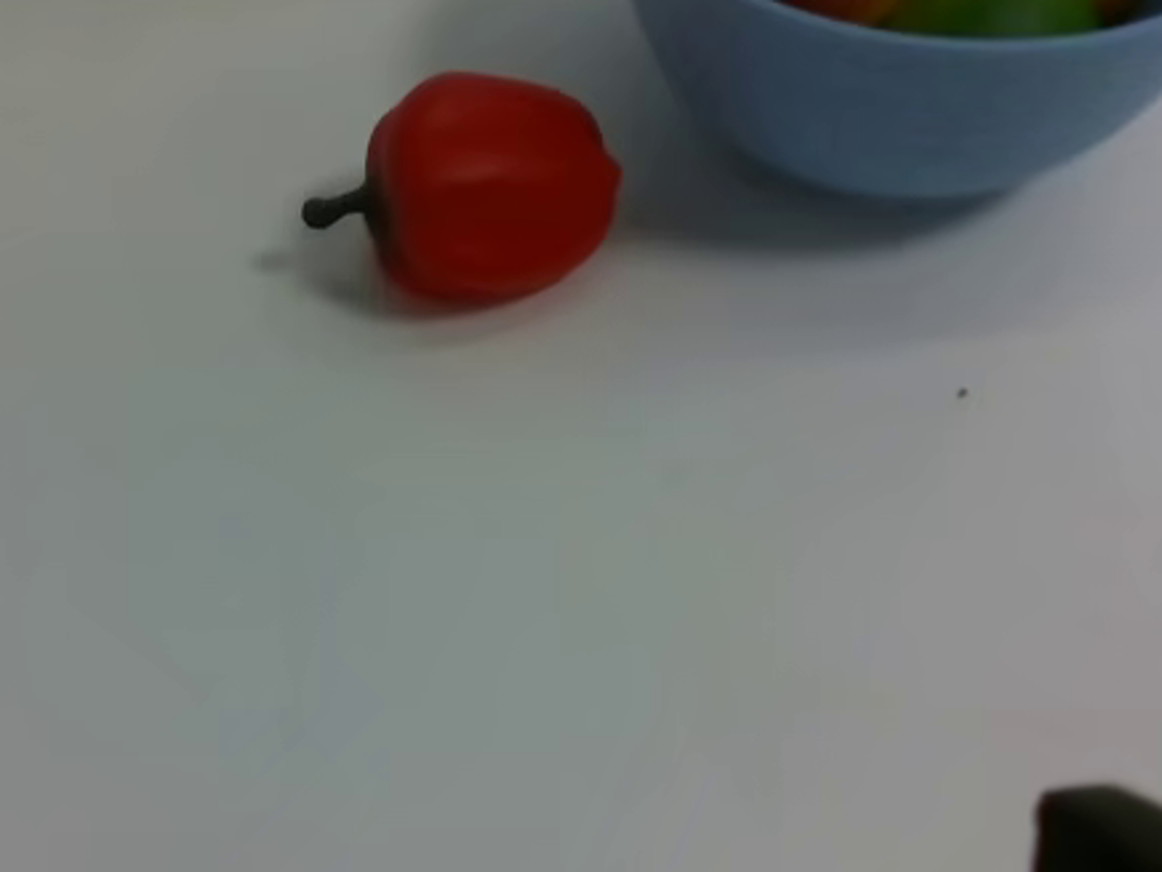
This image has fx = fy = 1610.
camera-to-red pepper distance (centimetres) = 47.4
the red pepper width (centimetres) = 7.4
